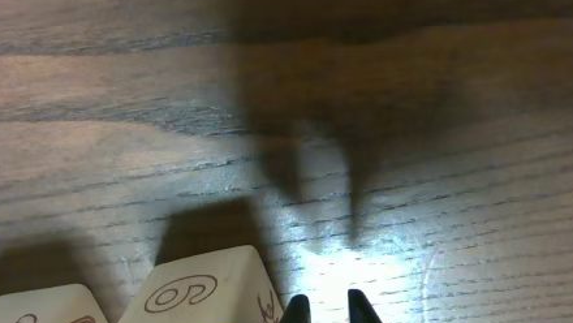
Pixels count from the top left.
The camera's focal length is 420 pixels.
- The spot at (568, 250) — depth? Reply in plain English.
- The picture puts the spot at (568, 250) at a depth of 100 millimeters.
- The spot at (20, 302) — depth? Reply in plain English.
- The picture puts the spot at (20, 302) at a depth of 118 millimeters.
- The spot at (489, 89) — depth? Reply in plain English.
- The picture puts the spot at (489, 89) at a depth of 88 millimeters.
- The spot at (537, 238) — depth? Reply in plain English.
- The picture puts the spot at (537, 238) at a depth of 100 millimeters.
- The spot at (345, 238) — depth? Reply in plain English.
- The picture puts the spot at (345, 238) at a depth of 106 millimeters.
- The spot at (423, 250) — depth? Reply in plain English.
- The picture puts the spot at (423, 250) at a depth of 104 millimeters.
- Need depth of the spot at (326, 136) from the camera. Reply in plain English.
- The camera sees the spot at (326, 136) at a depth of 96 millimeters.
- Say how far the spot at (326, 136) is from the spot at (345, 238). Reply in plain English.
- From the spot at (326, 136) to the spot at (345, 238) it is 28 millimeters.
